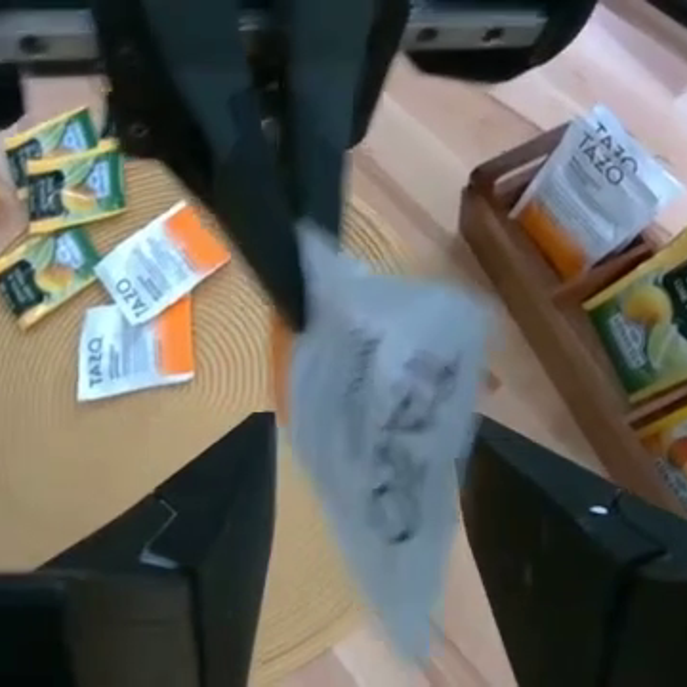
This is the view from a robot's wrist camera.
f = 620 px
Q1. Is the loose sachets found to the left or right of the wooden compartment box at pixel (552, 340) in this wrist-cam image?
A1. Left.

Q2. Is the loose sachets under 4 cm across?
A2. No.

